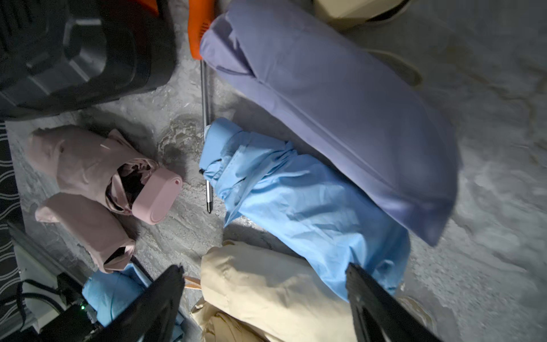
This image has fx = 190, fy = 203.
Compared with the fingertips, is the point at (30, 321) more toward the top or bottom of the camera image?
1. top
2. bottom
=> 2
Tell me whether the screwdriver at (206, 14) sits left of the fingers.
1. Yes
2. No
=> 1
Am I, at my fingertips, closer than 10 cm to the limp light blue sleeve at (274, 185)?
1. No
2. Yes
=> 2
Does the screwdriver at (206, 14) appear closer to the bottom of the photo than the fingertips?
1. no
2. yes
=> 1
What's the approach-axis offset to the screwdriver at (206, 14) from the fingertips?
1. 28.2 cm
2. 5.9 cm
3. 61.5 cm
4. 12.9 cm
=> 4
